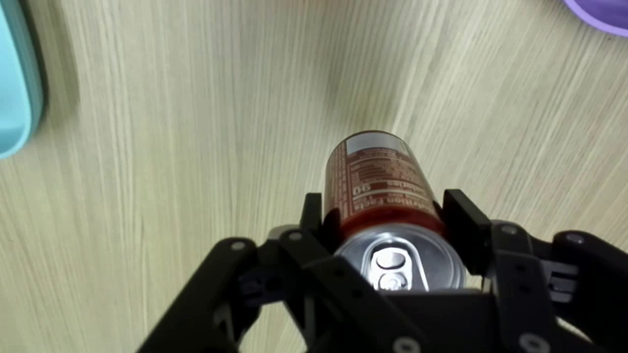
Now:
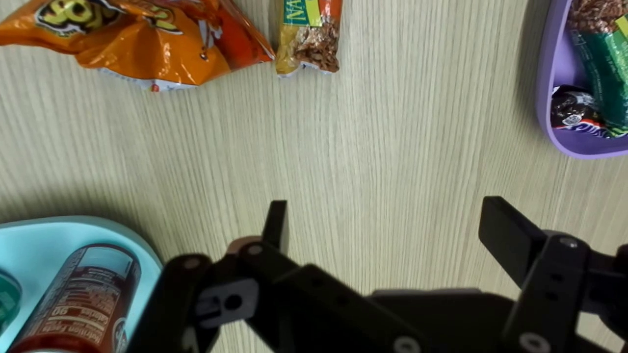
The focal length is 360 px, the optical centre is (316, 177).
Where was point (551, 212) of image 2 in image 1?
[539, 135]
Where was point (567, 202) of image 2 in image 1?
[566, 129]
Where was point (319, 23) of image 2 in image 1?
out of view
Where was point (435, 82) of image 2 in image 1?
out of view
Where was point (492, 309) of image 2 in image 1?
on the gripper
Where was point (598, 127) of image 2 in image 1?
out of view
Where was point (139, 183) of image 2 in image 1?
out of view
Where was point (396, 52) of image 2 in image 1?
out of view
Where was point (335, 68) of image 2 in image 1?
out of view
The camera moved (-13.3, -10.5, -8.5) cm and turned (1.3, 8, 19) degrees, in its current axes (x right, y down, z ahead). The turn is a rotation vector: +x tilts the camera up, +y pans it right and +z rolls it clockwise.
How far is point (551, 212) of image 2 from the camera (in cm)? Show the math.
Same point in image 1: (539, 135)
Lens distortion: small
With the camera's turn undone = (539, 135) rotated by (-1.3, -8, -19) degrees = (453, 88)
Shift in y = 88 - 212 = -124 px
Pixels from centre = 88 - 177 = -89 px
Depth = (focal length · move down - pixels from centre · move ahead) / shift = (360 · (-10.5) - (-89) · (-8.5)) / (-124) = (-3780 - 756.5) / (-124) = -4536.5 / (-124) = 36.6 cm
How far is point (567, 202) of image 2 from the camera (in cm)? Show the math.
Same point in image 1: (566, 129)
Lens distortion: small
With the camera's turn undone = (566, 129) rotated by (-1.3, -8, -19) degrees = (473, 76)
Shift in y = 76 - 202 = -126 px
Pixels from centre = 76 - 177 = -101 px
Depth = (focal length · move down - pixels from centre · move ahead) / shift = (360 · (-10.5) - (-101) · (-8.5)) / (-126) = (-3780 - 858.5) / (-126) = -4638.5 / (-126) = 36.8 cm
